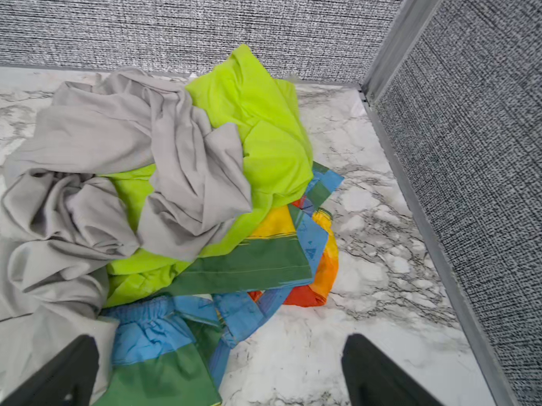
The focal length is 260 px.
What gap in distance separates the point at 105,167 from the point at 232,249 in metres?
0.168

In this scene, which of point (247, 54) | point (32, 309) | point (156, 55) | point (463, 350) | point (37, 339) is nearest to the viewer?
point (37, 339)

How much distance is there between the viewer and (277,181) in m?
0.283

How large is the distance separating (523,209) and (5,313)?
22.65 inches

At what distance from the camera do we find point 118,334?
0.217 m

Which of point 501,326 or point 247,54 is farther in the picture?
point 501,326

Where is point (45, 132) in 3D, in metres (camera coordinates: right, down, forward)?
(-0.269, -0.079, 0.266)

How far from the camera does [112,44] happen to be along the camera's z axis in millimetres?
452

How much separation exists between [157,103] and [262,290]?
0.235m

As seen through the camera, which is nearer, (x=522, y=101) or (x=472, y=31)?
(x=522, y=101)

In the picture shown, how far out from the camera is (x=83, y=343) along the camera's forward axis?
0.250ft

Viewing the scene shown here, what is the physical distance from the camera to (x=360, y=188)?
17.00 inches

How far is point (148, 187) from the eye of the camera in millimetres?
289

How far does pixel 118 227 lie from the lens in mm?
233

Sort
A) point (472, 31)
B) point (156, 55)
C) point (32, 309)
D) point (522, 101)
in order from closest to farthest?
point (32, 309) → point (522, 101) → point (472, 31) → point (156, 55)

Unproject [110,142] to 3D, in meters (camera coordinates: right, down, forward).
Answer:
(-0.183, -0.065, 0.268)

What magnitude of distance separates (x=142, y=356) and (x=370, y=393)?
0.204 metres

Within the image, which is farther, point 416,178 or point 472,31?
point 416,178

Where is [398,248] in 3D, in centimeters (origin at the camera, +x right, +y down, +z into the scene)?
(16.6, 5.7, 39.1)

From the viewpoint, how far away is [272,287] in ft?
0.967

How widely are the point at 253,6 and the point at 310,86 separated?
17.1 cm

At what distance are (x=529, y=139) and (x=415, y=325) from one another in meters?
0.243

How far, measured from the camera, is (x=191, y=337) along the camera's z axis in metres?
0.230
